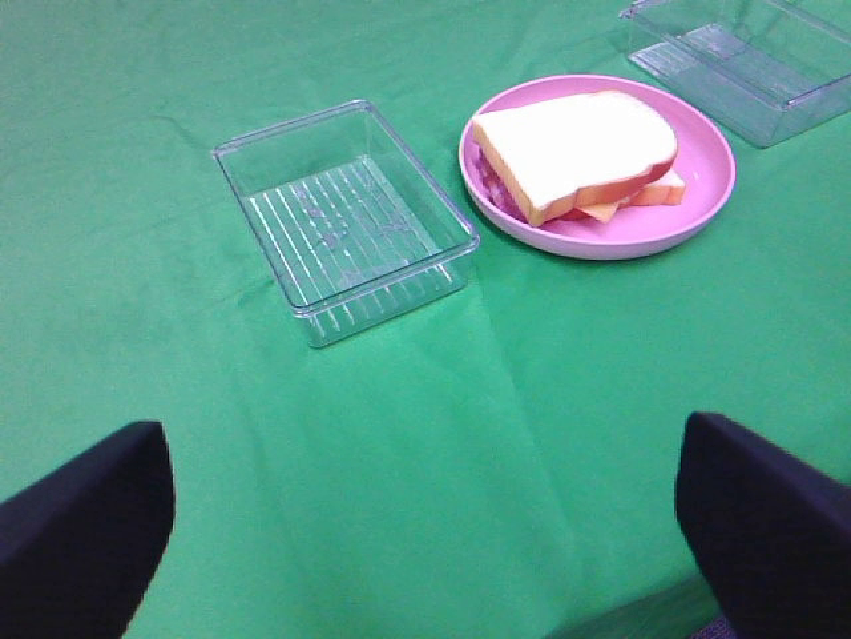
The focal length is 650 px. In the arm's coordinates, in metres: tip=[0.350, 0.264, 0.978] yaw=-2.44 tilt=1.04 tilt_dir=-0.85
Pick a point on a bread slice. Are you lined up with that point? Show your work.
Bread slice: pixel (583, 149)
Going straight down, the gripper lands: below the image
Offset right in the image ≈ 0.122 m
Offset up in the image ≈ 0.350 m
Image right, in the arm's axes = (cos(yaw), sin(yaw)) = (cos(-2.44), sin(-2.44)) = (-0.764, -0.645)
Image up, in the arm's axes = (-sin(yaw), cos(yaw)) = (0.645, -0.764)
Move = offset right * image right + offset up * image up = 0.122 * (-0.764, -0.645) + 0.350 * (0.645, -0.764) = (0.133, -0.346) m
Goal = tip + move = (0.350, 0.264) + (0.133, -0.346) = (0.483, -0.082) m
Length of the move = sqrt(0.133^2 + (-0.346)^2) = 0.371 m
Lined up (within 0.02 m)? 0.371 >= 0.02, so no
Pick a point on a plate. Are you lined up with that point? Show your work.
Plate: pixel (640, 232)
Going straight down, the gripper lands: below the image
Offset right in the image ≈ 0.161 m
Offset up in the image ≈ 0.291 m
Image right, in the arm's axes = (cos(yaw), sin(yaw)) = (cos(-2.44), sin(-2.44)) = (-0.764, -0.645)
Image up, in the arm's axes = (-sin(yaw), cos(yaw)) = (0.645, -0.764)
Move = offset right * image right + offset up * image up = 0.161 * (-0.764, -0.645) + 0.291 * (0.645, -0.764) = (0.065, -0.326) m
Goal = tip + move = (0.350, 0.264) + (0.065, -0.326) = (0.415, -0.062) m
Length of the move = sqrt(0.065^2 + (-0.326)^2) = 0.332 m
Lined up (within 0.02 m)? 0.332 >= 0.02, so no
